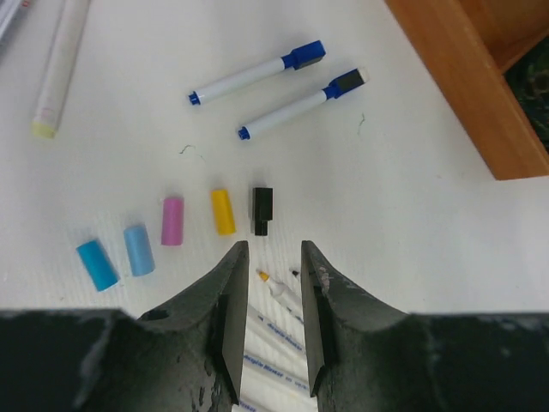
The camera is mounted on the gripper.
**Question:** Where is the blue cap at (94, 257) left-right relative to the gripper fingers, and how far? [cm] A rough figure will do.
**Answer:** 11 centimetres left

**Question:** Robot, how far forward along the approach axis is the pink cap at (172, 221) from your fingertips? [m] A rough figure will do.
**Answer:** ~0.05 metres

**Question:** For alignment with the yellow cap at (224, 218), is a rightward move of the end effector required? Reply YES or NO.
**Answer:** NO

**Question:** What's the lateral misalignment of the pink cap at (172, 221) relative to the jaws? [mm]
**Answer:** 66 millimetres left

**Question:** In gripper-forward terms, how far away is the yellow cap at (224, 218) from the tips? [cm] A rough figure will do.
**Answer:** ~6 centimetres

